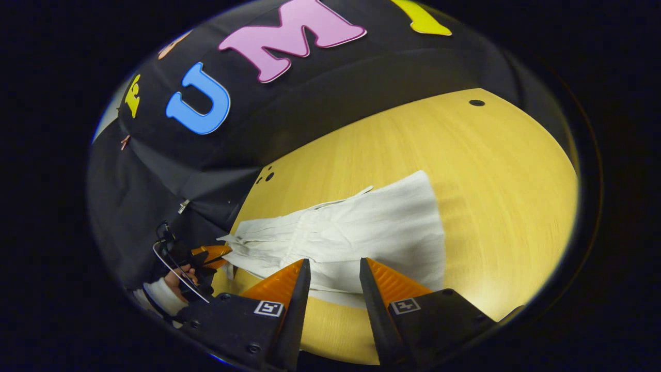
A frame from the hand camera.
Determine the distance from the black booth wall at pixel <310, 93> to the surface at <294, 70>. I need it in inches. Roughly is fine. Digits only.
4
Determine the distance from the surface at <299, 222> to the surface at <328, 171>. I need it in inches. Roughly is fine. Digits only.
8
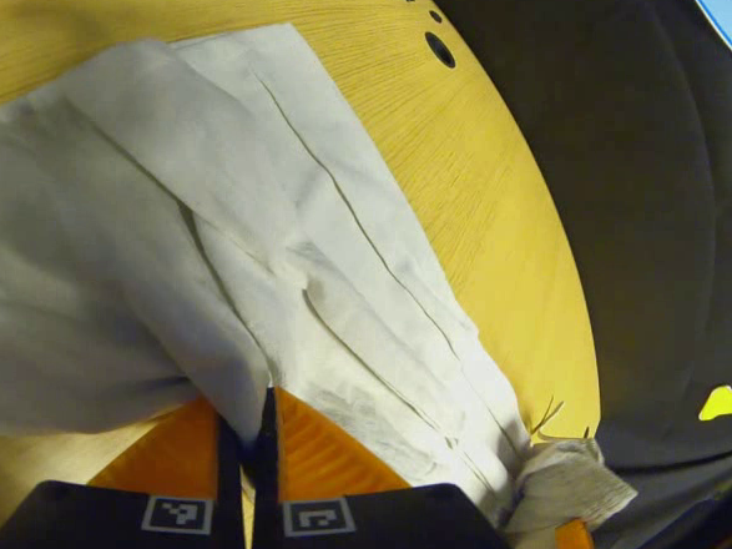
Determine the distance from the surface at <34, 238> to the surface at <299, 59>. I need it in inches. Roughly is fine. Digits only.
7
Determine the distance from the surface at <28, 431> to the surface at <247, 438>. I need it in inches. Roughly is fine. Digits only.
3
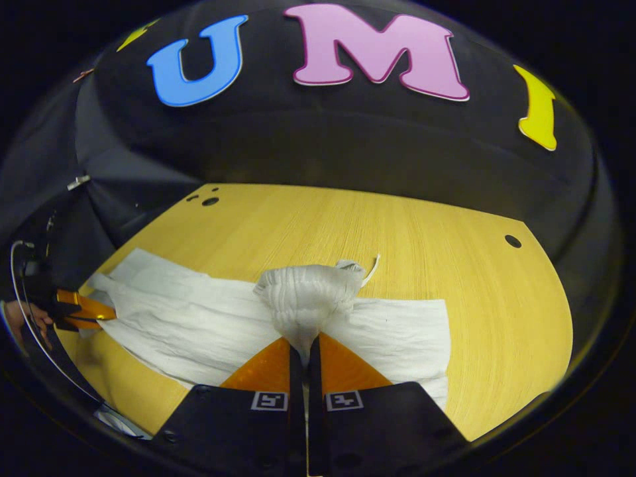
Determine the distance from the trousers at pixel <195, 318> to the surface at <381, 277>. I need it in inches. Roughly is fine. Digits only.
11
Determine the distance from the tabletop at pixel <406, 245> to the surface at <244, 97>. I need it in inches. Roughly is fine. Digits only.
20
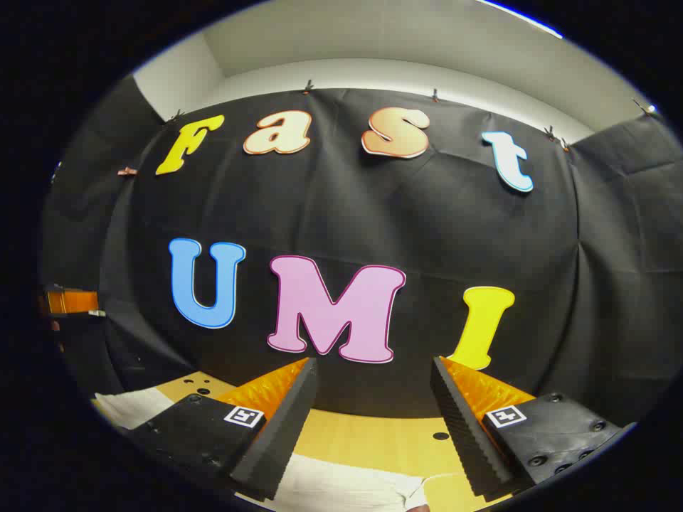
Determine the distance from the surface at <392, 369> to the surface at <270, 238>. I need it in inches. Roughly is fine. Digits only.
22
Determine the distance from the surface at <548, 230> to the surface at <277, 118>. I need it in inches. Roughly is fine. Digits only.
42
